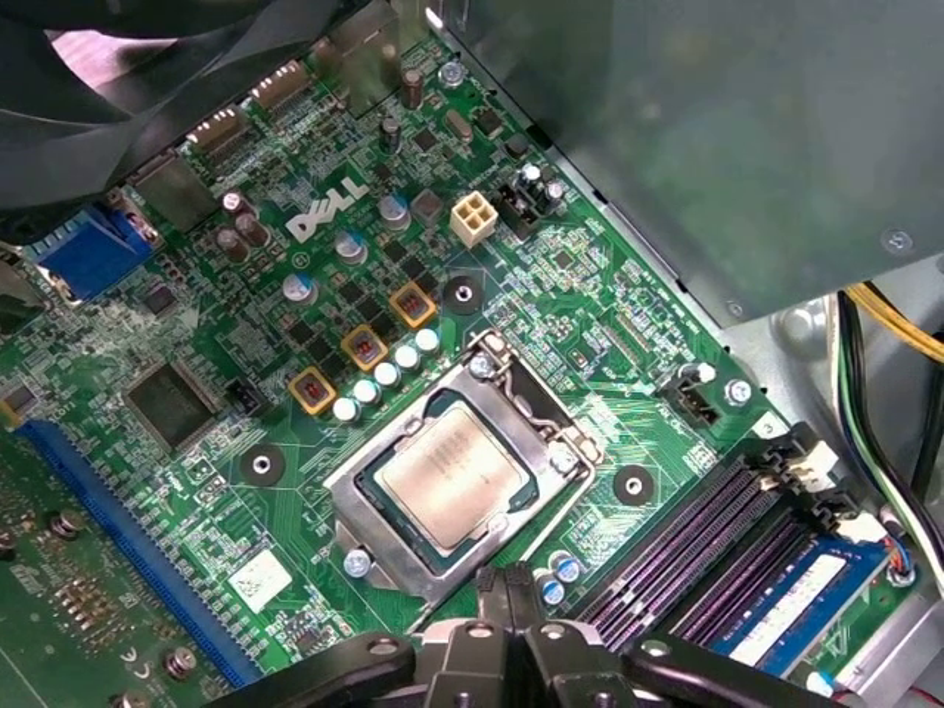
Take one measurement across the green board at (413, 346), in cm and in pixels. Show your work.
Actual span ≈ 15.8 cm
Opposite edges: (173, 559), (583, 196)
Span in the image = √((583 - 173)² + (559 - 196)²) = 548 px
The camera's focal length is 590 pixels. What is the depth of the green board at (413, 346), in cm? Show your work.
Depth = focal length × actual span / span in the image = 590 × 15.8 / 548 = 17.0 cm
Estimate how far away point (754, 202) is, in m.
0.139
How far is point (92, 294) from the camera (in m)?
0.163
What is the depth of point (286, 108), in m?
0.177
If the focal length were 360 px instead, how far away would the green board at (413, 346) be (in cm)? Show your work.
Depth = focal length × actual span / span in the image = 360 × 15.8 / 548 = 10.4 cm
